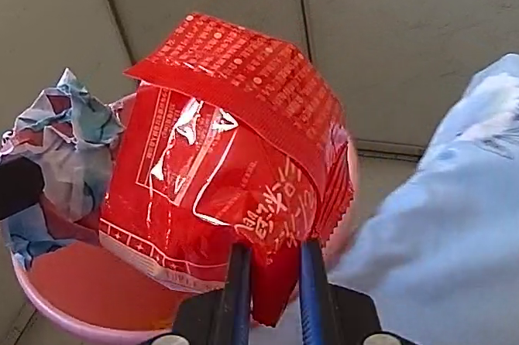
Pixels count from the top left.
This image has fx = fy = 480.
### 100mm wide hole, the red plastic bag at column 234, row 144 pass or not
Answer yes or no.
yes

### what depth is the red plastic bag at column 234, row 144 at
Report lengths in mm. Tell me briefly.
134mm.

